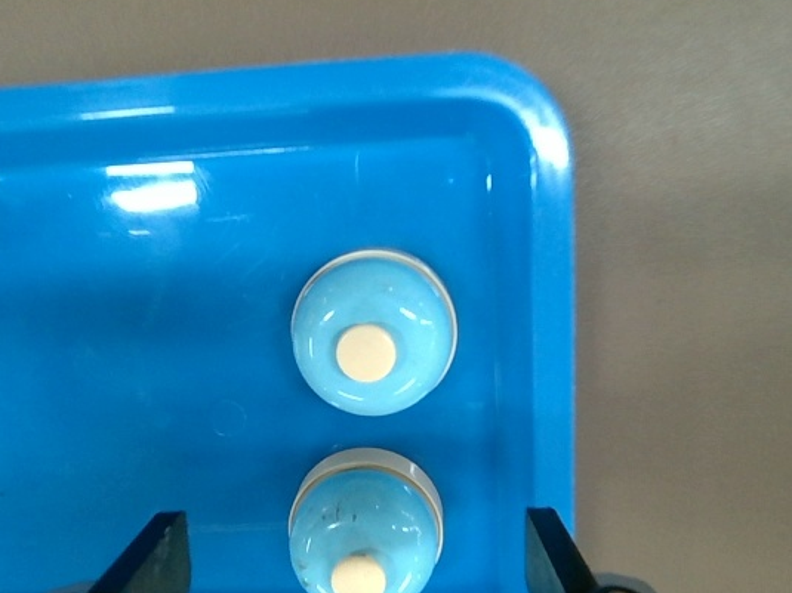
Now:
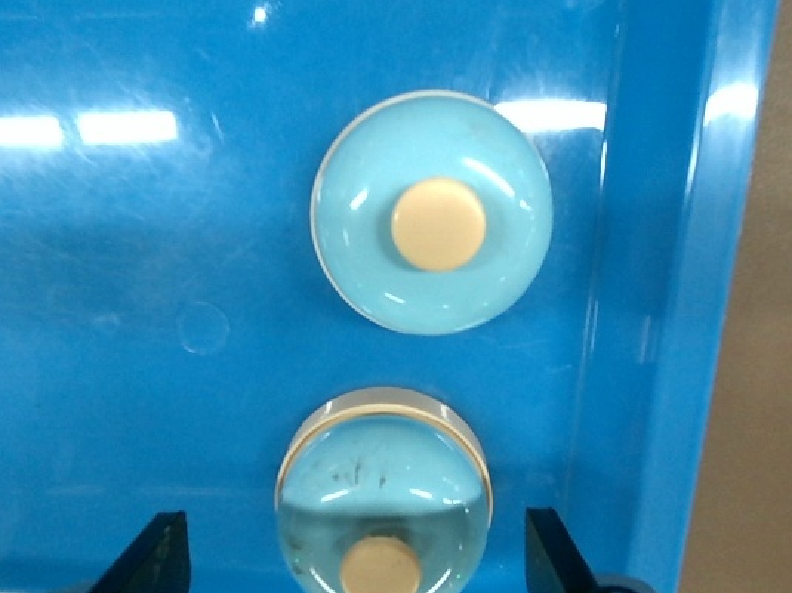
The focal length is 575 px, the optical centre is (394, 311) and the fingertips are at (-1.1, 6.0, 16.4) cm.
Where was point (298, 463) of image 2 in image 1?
[300, 507]
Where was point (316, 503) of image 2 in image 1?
[312, 535]
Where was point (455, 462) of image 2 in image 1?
[410, 499]
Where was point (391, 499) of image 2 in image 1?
[361, 529]
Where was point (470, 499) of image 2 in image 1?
[422, 525]
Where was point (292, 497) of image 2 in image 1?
[297, 532]
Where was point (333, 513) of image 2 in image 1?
[324, 541]
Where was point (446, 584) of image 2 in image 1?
[408, 585]
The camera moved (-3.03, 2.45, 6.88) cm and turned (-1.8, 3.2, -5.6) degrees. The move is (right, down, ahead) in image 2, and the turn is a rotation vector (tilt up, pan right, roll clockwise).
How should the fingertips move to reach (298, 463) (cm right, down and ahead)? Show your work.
In image 1: (300, 507)
Lens distortion: small
Corrected for the turn = (300, 507) rotated by (1.8, -3.2, 5.6) degrees = (250, 478)
Parallax in x = 250 − 298 = -48 px
Pixels from centre = 250 − 394 = -144 px
Depth = (focal length × move right − pixels from centre × move ahead) ÷ parallax = (575 × (-3.03) − (-144) × 6.88) ÷ (-48) = (-1742.25 − (-990.72)) ÷ (-48) = -751.53 ÷ (-48) = 15.7 cm
Right of the camera = (x − centre x) × depth ÷ focal length = (298 − 394) × 15.7 ÷ 575 = -2.6 cm
Down from the camera = (y − centre y) × depth ÷ focal length = (463 − 311) × 15.7 ÷ 575 = 4.2 cm
Offset = (right, down, depth) − fingertips = (-2.6, 4.2, 15.7) − (-1.1, 6.0, 16.4) = (-1.5, -1.8, -0.7) cm
If I closed now, would that point be between the fingertips? no
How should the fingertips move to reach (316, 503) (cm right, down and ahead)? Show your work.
In image 1: (312, 535)
Lens distortion: small
Corrected for the turn = (312, 535) rotated by (1.8, -3.2, 5.6) degrees = (259, 506)
Parallax in x = 259 − 316 = -57 px
Pixels from centre = 259 − 394 = -135 px
Depth = (focal length × move right − pixels from centre × move ahead) ÷ parallax = (575 × (-3.03) − (-135) × 6.88) ÷ (-57) = (-1742.25 − (-928.8)) ÷ (-57) = -813.45 ÷ (-57) = 14.3 cm
Right of the camera = (x − centre x) × depth ÷ focal length = (316 − 394) × 14.3 ÷ 575 = -1.9 cm
Down from the camera = (y − centre y) × depth ÷ focal length = (503 − 311) × 14.3 ÷ 575 = 4.8 cm
Offset = (right, down, depth) − fingertips = (-1.9, 4.8, 14.3) − (-1.1, 6.0, 16.4) = (-0.8, -1.2, -2.1) cm
If I closed now, would that point be between the fingertips? maybe
